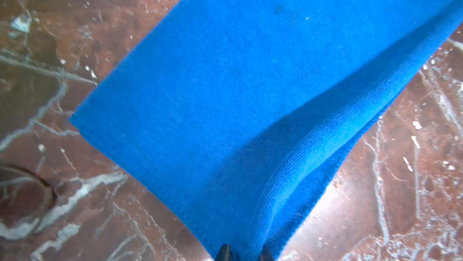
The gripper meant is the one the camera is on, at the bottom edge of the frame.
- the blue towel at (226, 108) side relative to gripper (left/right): Left.
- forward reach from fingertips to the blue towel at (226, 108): 7.1 cm.
